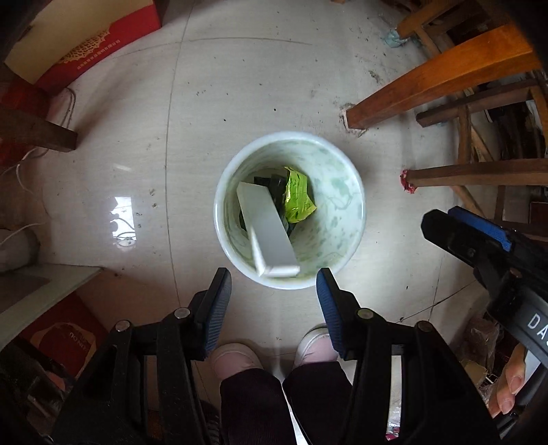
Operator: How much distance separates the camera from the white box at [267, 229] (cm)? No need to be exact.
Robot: 28 centimeters
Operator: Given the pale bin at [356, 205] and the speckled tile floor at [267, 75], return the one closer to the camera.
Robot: the pale bin
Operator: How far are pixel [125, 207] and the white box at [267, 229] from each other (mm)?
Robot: 292 millimeters
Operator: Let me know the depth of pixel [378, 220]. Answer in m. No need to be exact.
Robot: 0.45 meters
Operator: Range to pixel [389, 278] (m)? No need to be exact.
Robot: 0.48 meters
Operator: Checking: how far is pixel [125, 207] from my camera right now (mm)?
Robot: 339 millimeters
